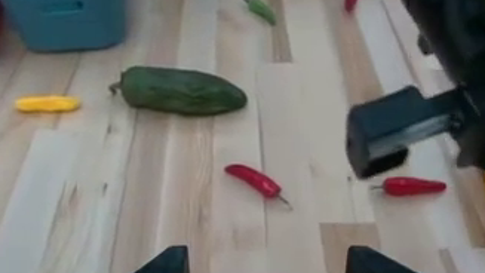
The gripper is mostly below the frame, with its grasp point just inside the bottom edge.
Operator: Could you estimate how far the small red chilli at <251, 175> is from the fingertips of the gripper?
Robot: I'd put it at 306 millimetres.
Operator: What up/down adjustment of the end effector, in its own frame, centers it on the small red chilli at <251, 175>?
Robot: Move 76 millimetres down.
